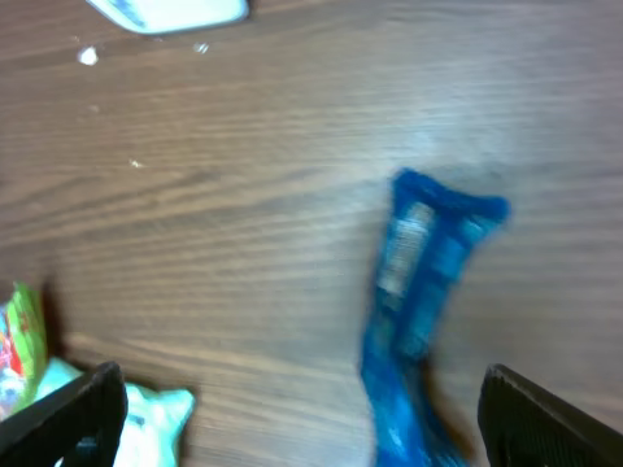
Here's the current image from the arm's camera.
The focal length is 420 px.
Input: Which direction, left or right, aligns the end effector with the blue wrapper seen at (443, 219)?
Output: Pretty sure it's right.
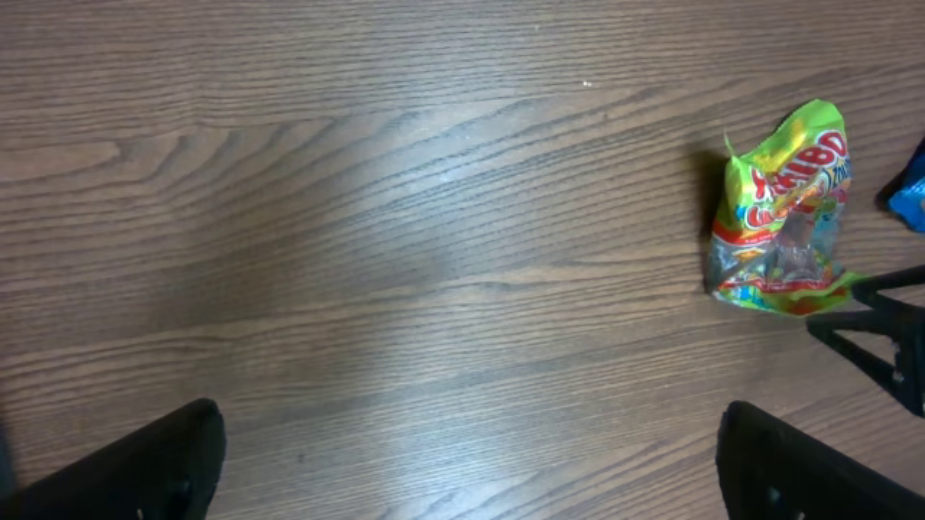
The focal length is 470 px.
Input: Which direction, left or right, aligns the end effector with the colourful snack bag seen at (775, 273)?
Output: Pretty sure it's right.
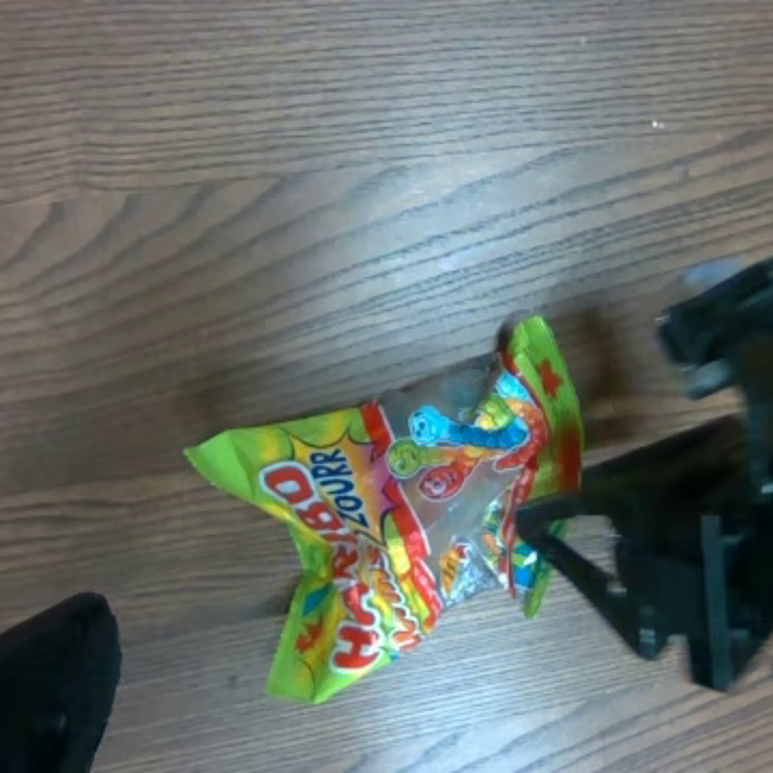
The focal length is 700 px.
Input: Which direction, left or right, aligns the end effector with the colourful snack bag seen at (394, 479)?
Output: Pretty sure it's left.
